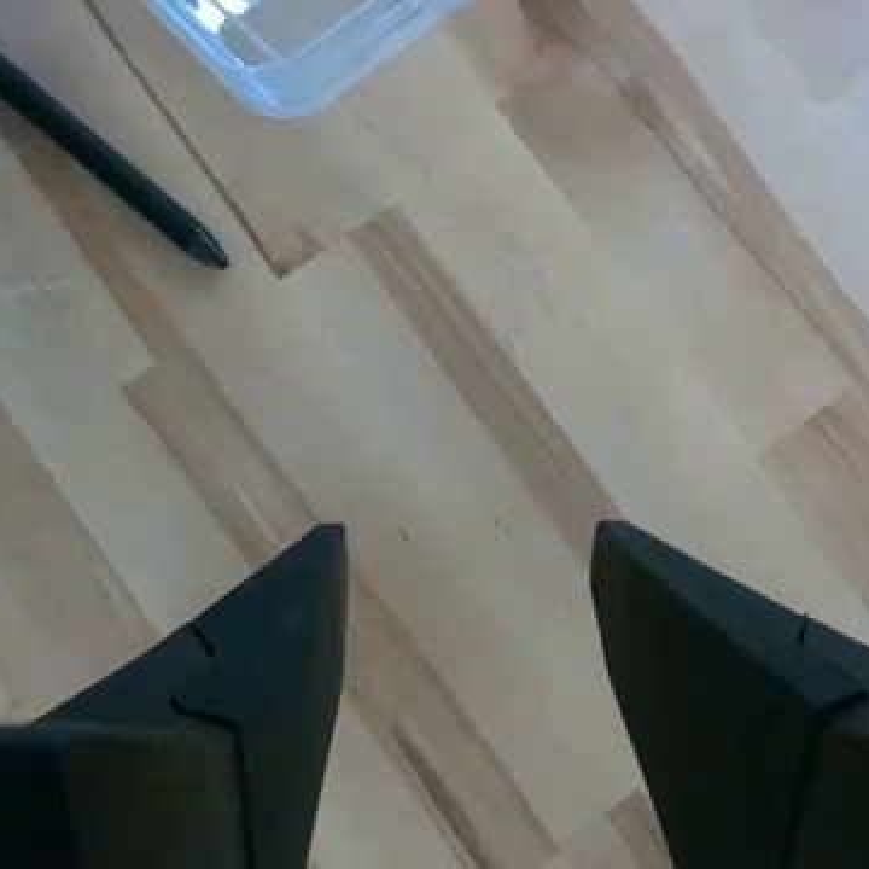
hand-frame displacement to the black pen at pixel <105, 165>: left by 10.4 cm, up by 4.8 cm and forward by 15.3 cm
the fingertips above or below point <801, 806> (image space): above
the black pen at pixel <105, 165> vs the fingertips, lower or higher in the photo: higher
